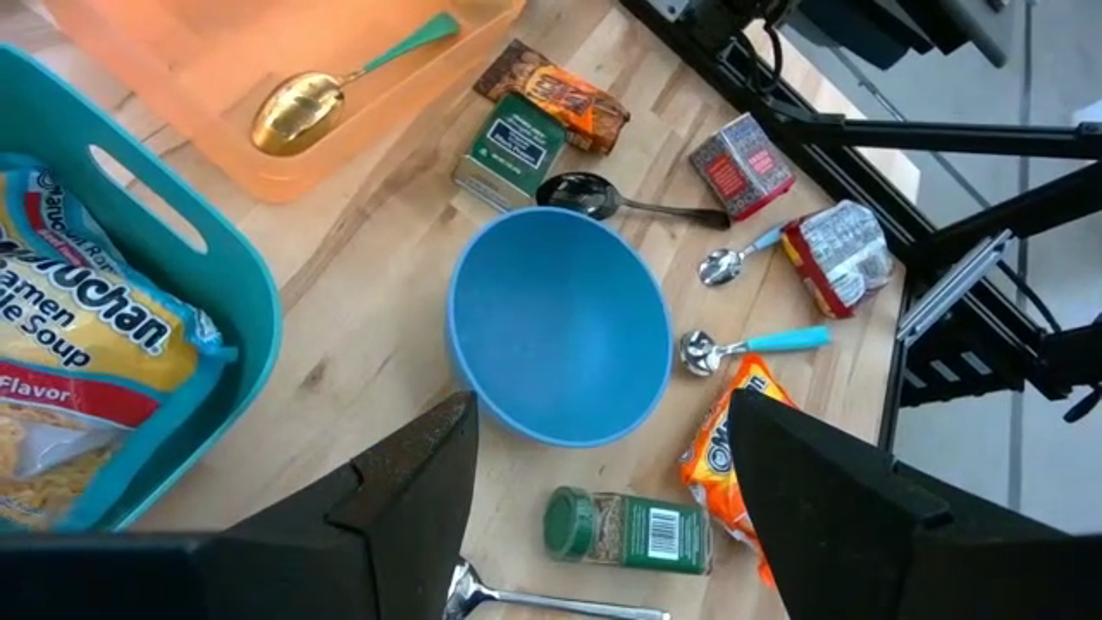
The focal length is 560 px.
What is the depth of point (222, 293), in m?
0.26
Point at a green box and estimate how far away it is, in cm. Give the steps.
Location: (503, 169)
Edges: (479, 133), (544, 175)
Apparent size = sqrt((544 - 479)**2 + (175 - 133)**2) = 77 px
Physical size ~ 5.5 cm
Depth = focal length * physical size / apparent size = 560 * 5.5 / 77 = 40.0 cm
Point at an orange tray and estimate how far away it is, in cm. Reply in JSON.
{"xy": [200, 52], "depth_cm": 35.6}
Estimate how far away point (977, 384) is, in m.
0.73
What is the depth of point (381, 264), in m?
0.37
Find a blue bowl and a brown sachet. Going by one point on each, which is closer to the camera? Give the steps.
Blue bowl: at (560, 336), depth ~ 40.0 cm
Brown sachet: at (522, 71), depth ~ 47.5 cm
Depths: 40.0 < 47.5
Closer: blue bowl
